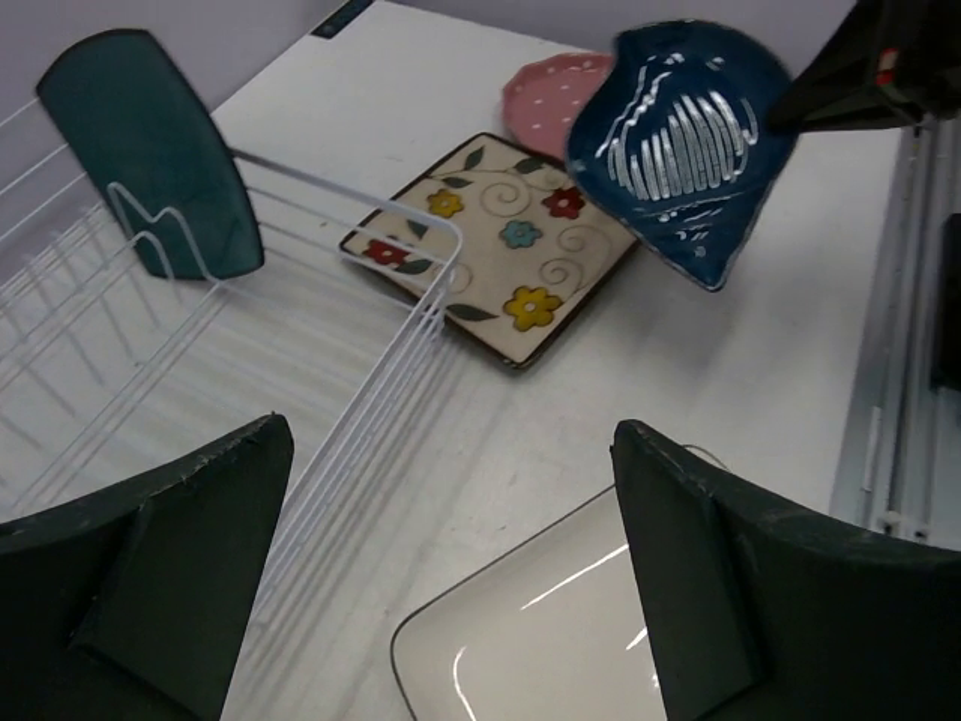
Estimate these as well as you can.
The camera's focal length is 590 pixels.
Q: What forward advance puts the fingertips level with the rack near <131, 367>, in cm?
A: 22.3cm
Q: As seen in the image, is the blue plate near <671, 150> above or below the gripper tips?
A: Above
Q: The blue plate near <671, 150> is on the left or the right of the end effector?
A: Right
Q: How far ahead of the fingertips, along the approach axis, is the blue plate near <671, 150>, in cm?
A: 29.6cm
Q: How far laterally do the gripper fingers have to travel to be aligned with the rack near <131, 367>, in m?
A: Left: 0.277m
